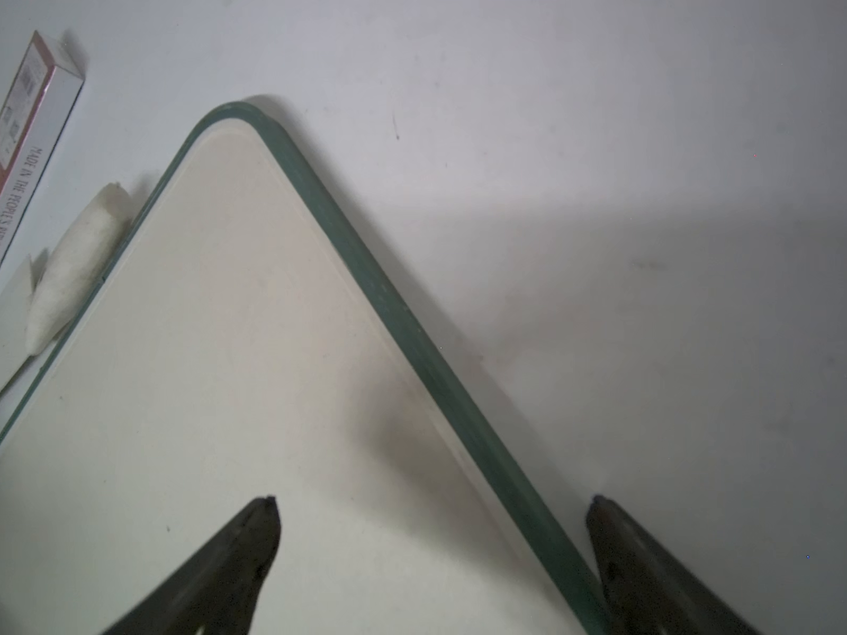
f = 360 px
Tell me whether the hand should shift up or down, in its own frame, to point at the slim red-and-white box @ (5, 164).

In the tool frame, pointing straight at the slim red-and-white box @ (5, 164) requires the gripper to move up.

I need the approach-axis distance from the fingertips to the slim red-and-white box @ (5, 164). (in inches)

The forward distance from the fingertips along the approach axis to the slim red-and-white box @ (5, 164) is 7.9 in.

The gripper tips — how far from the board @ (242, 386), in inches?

The gap between the jaw tips and the board @ (242, 386) is about 3.8 in.

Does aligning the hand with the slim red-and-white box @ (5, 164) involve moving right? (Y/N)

N

